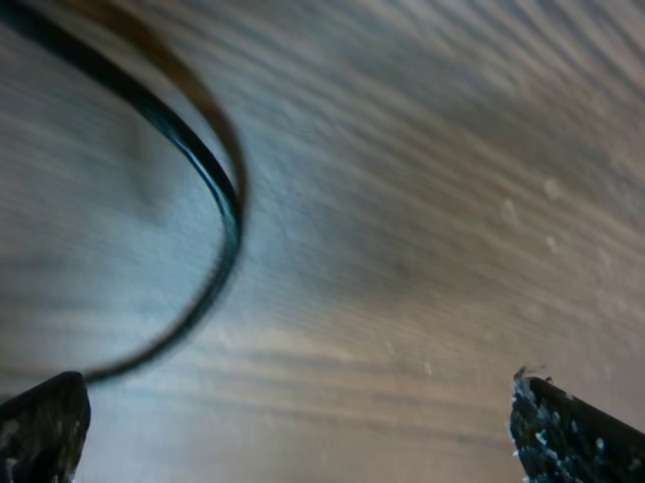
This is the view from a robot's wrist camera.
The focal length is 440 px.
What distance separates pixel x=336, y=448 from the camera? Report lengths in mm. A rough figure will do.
202 mm
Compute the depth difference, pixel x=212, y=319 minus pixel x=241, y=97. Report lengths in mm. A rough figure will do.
47 mm
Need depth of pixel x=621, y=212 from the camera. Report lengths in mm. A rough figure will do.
116 mm
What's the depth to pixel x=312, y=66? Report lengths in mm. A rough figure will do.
86 mm
